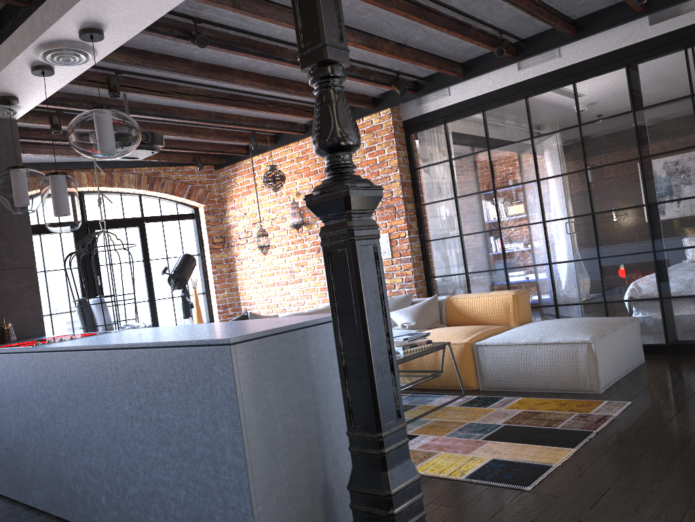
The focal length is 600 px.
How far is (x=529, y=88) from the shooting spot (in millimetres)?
5298

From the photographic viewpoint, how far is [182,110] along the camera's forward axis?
5630 millimetres

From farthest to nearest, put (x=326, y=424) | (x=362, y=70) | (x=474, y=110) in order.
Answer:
(x=474, y=110) → (x=362, y=70) → (x=326, y=424)

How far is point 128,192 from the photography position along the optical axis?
301 inches

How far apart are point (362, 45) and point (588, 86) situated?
1.99m

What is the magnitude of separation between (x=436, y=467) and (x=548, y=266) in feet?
9.76

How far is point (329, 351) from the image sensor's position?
7.38 ft

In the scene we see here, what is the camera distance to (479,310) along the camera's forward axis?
5.19m

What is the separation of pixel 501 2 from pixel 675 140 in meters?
1.73

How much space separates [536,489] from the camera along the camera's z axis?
2.48 m

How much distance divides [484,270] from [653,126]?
1.90m

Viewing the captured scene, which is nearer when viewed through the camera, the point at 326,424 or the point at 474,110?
the point at 326,424

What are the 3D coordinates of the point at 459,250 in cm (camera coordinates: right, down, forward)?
(110, -14, 594)

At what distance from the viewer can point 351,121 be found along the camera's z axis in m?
1.97

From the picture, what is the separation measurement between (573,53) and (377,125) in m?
2.01

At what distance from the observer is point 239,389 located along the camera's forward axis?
1924mm

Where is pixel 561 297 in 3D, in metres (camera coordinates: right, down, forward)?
(1.89, 0.29, 5.30)

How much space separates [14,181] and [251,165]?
3987 millimetres

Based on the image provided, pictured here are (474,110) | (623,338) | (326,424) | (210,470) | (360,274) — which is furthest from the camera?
(474,110)

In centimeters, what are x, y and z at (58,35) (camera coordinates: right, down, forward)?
(-149, -118, 311)

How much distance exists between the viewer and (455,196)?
591 cm

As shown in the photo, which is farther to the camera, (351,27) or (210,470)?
(351,27)

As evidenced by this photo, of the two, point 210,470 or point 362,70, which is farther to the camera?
point 362,70
